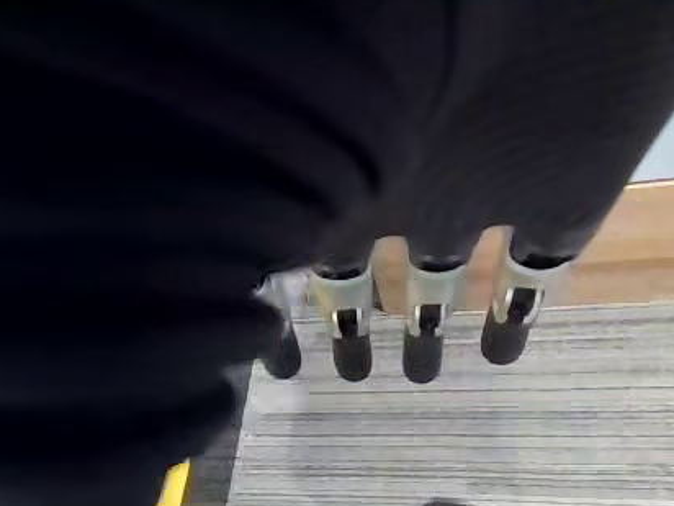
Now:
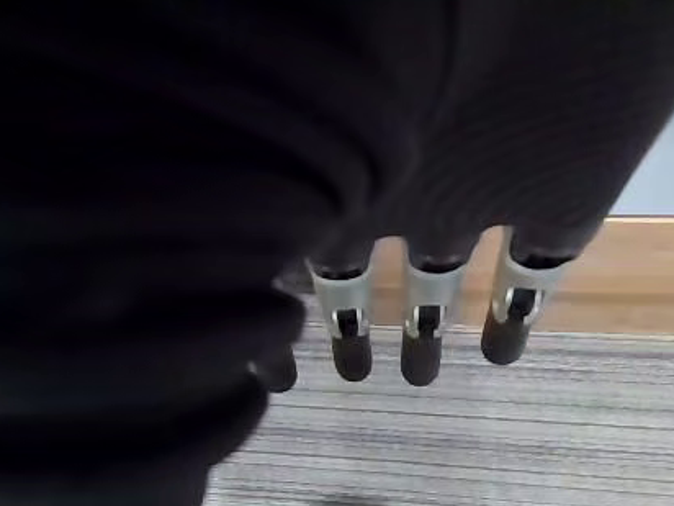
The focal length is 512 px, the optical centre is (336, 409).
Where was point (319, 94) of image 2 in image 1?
on the gripper
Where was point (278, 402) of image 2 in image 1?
[332, 387]
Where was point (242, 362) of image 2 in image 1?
on the gripper
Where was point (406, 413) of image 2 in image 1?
[452, 389]
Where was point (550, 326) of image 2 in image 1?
[583, 299]
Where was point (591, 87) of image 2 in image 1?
on the gripper
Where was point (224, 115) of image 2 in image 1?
on the gripper
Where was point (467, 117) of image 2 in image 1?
on the gripper
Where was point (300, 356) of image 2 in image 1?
hidden
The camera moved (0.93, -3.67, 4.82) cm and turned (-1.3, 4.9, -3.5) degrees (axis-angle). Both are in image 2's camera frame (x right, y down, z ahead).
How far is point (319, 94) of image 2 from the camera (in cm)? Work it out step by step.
Same point in image 1: it moves with the camera, so can't triangulate
Estimated depth ~ 5.4 cm
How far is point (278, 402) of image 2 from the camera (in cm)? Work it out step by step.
Same point in image 1: (332, 387)
Lens distortion: small
With the camera's turn undone = (332, 387) rotated by (1.3, -4.9, 3.5) degrees = (290, 374)
Parallax in y = 374 - 402 = -28 px
Pixels from centre = 374 - 409 = -35 px
Depth = (focal length * move down - pixels from centre * move ahead) / parallax = (512 * (-3.67) - (-35) * 4.82) / (-28) = (-1879.04 - (-168.7)) / (-28) = -1710.34 / (-28) = 61.1 cm
